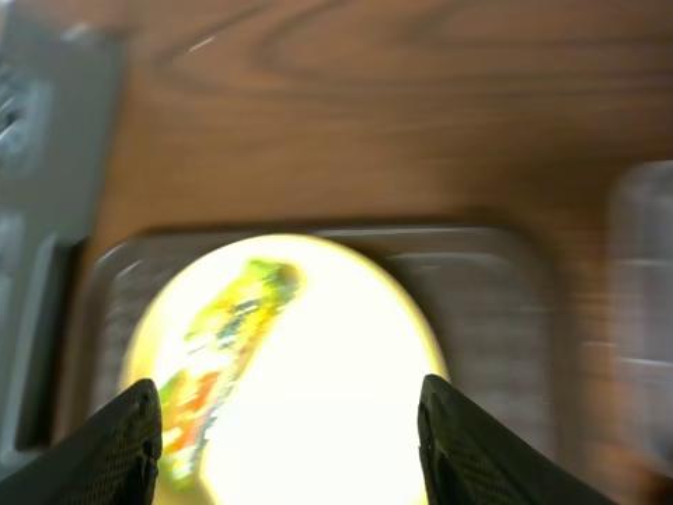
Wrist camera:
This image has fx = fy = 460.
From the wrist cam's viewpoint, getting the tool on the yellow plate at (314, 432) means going down.
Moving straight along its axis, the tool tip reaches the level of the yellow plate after 114 millimeters.
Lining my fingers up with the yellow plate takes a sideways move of 18 millimeters to the right.
